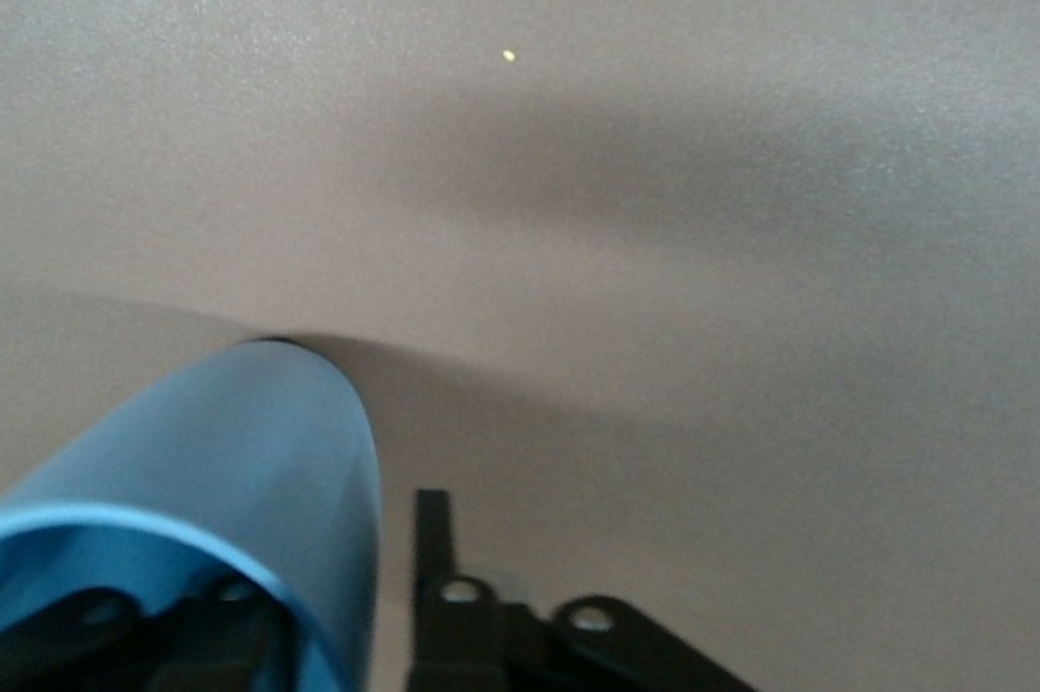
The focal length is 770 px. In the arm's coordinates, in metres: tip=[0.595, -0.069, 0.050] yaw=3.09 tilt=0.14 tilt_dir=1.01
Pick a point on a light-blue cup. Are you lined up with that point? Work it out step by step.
Light-blue cup: at (239, 466)
Where the gripper would land: (367, 566)
Offset right in the picture: about -0.017 m
Offset up in the picture: about 0.037 m
Picture right, in the arm's axes = (cos(yaw), sin(yaw)) = (cos(3.09), sin(3.09)) = (-0.999, 0.052)
Picture up, in the arm's axes = (-sin(yaw), cos(yaw)) = (-0.052, -0.999)
Move = offset right * picture right + offset up * picture up = -0.017 * (-0.999, 0.052) + 0.037 * (-0.052, -0.999) = (0.015, -0.038) m
New position = tip + move = (0.595, -0.069) + (0.015, -0.038) = (0.610, -0.107) m
Distance to move = sqrt(0.015^2 + (-0.038)^2) = 0.041 m
Lined up (within 0.02 m)? 0.041 >= 0.02, so no
